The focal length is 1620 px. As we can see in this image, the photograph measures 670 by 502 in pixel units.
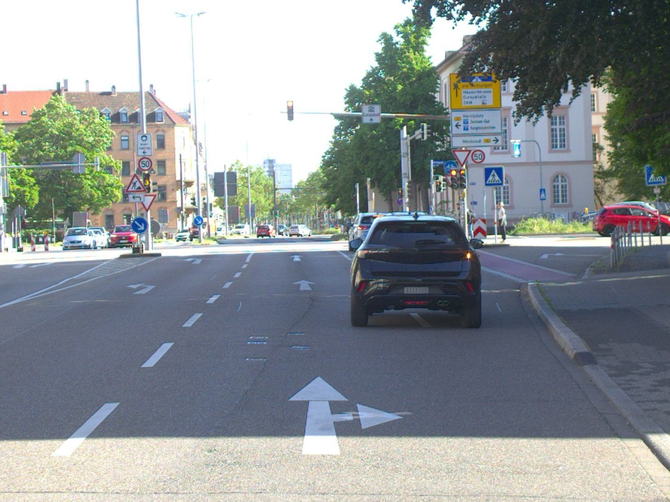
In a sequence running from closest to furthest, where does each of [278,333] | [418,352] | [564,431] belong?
1. [564,431]
2. [418,352]
3. [278,333]

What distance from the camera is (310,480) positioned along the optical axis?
960 centimetres

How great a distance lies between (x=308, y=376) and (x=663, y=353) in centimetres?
399

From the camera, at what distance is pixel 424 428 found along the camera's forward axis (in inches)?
461

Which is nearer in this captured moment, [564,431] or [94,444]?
[94,444]

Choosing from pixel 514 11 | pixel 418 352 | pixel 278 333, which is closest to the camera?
pixel 418 352

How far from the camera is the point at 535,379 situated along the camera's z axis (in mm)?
15274

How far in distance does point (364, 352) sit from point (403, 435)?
21.7ft

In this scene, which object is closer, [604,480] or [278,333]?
[604,480]

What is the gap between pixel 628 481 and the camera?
966cm

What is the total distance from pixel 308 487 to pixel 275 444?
1.68 m

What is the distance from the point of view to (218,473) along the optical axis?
384 inches

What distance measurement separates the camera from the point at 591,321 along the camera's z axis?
839 inches

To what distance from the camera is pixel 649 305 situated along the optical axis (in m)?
23.5

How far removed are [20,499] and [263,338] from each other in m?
11.0

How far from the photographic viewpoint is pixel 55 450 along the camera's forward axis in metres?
10.8

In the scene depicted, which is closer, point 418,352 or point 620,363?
point 620,363

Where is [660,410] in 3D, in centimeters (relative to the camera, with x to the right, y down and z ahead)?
(256, 125, 1283)

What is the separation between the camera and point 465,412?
12.8 metres

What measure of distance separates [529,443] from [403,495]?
2487 millimetres

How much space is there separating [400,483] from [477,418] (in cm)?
302

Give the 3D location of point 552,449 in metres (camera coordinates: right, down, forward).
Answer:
(1.47, 1.33, 11.02)

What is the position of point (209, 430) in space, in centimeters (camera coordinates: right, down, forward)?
(-90, 128, 1165)
